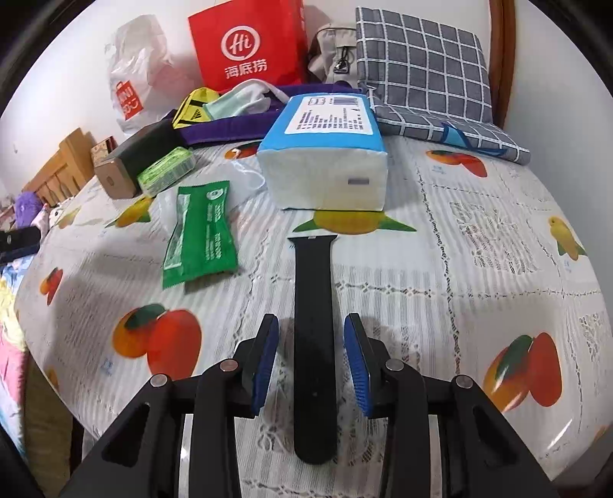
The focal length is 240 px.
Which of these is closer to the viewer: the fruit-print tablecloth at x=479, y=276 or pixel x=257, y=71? Should be the fruit-print tablecloth at x=479, y=276.
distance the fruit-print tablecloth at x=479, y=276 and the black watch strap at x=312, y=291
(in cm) Somewhere around 11.5 cm.
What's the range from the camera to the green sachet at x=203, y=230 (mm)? Maybe 166 mm.
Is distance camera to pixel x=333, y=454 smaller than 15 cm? Yes.
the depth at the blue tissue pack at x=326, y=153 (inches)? The depth is 5.6 in.
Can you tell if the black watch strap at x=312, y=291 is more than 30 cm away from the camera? No.
